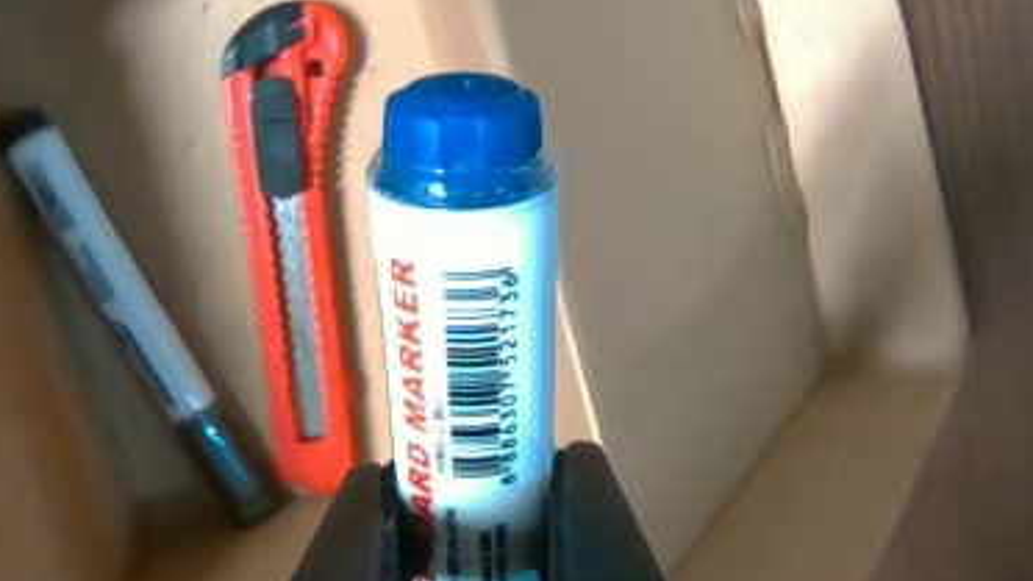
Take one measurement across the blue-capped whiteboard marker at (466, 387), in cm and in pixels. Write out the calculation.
Real span: about 1.5 cm
Endpoints: (387, 387), (556, 387)
Apparent span = 556 - 387 = 169 px
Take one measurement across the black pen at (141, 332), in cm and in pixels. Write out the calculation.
Real span: about 14.2 cm
Endpoints: (14, 115), (252, 520)
Apparent span = sqrt((252 - 14)^2 + (520 - 115)^2) = 470 px
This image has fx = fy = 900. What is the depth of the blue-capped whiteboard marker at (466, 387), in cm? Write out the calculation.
Depth = focal length * real span / apparent span = 900 * 1.5 / 169 = 8.0 cm
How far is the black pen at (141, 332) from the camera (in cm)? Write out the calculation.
Depth = focal length * real span / apparent span = 900 * 14.2 / 470 = 27.2 cm
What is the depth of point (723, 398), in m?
0.24
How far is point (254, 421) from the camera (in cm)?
28.5
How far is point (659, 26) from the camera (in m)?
0.23
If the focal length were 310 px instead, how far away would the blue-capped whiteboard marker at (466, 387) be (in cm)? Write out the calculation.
Depth = focal length * real span / apparent span = 310 * 1.5 / 169 = 2.8 cm
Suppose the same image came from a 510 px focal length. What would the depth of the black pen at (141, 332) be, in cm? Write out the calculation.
Depth = focal length * real span / apparent span = 510 * 14.2 / 470 = 15.4 cm
